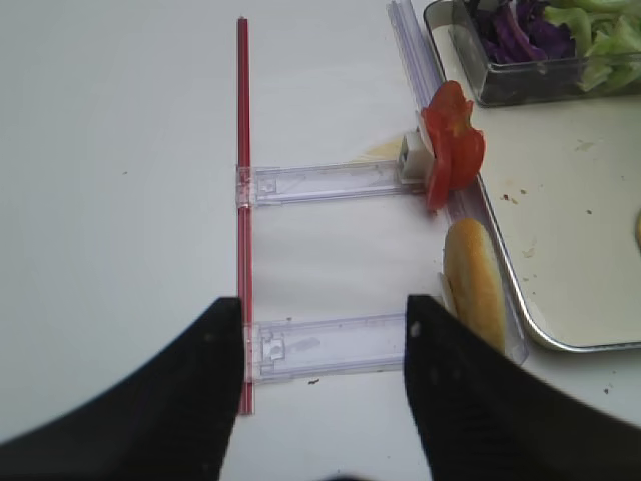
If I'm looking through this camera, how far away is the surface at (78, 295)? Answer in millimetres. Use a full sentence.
From the lens, the surface at (78, 295) is about 353 millimetres away.
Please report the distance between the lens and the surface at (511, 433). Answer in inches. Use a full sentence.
The estimated depth of the surface at (511, 433) from the camera is 2.4 inches.
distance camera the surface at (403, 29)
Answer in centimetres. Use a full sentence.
From the viewpoint of this photo, the surface at (403, 29) is 51.7 centimetres away.
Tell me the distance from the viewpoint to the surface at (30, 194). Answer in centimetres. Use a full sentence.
The distance from the camera to the surface at (30, 194) is 40.4 centimetres.
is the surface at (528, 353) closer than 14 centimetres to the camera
No.
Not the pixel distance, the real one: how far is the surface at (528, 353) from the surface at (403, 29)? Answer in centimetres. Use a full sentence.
Taking depth into account, the surface at (528, 353) and the surface at (403, 29) are 34.9 centimetres apart.
